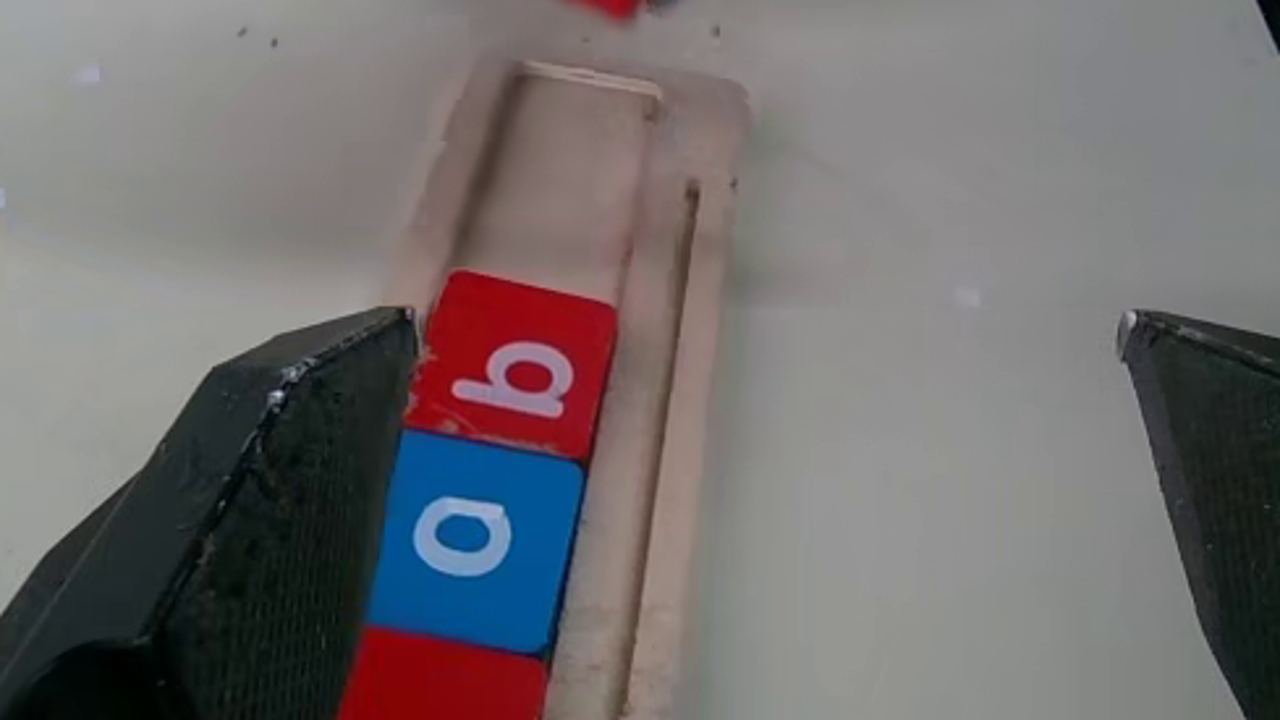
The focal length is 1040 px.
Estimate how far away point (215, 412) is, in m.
0.073
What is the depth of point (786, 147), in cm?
21.9
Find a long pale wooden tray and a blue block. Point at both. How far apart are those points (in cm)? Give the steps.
Long pale wooden tray: at (582, 181), depth ≈ 20.4 cm
Blue block: at (477, 540), depth ≈ 15.1 cm
Gap across the image ≈ 5.8 cm
Depth gap = 20.4 − 15.1 = 5.3 cm
Straight-line distance = √(gap across the image² + depth gap²) = √(5.8² + 5.3²) = 7.9 cm
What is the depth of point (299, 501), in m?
0.074
